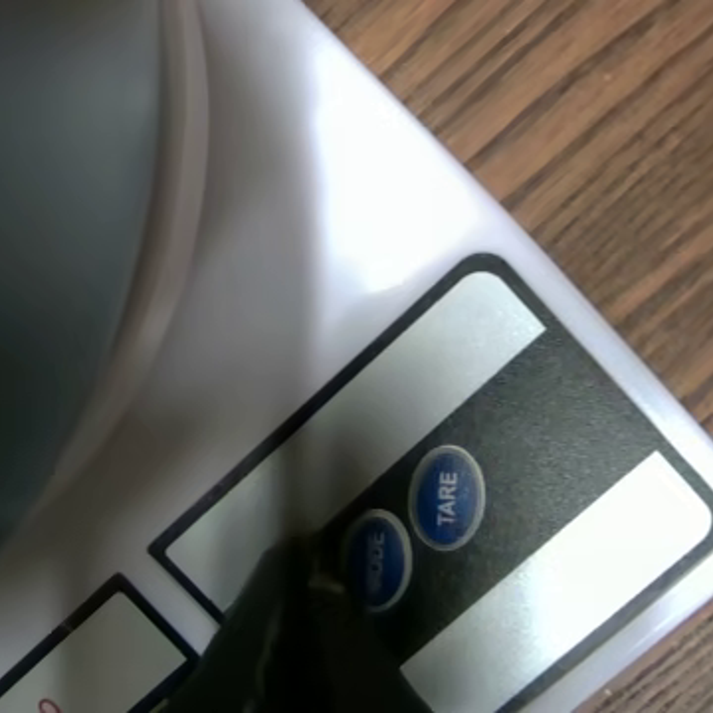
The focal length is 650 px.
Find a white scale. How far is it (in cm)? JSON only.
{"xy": [381, 335], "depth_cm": 9.4}
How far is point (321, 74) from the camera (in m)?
0.096
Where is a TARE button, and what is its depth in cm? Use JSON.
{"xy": [448, 484], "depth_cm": 9.4}
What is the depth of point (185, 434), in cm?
9.7
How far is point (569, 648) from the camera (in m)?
0.095
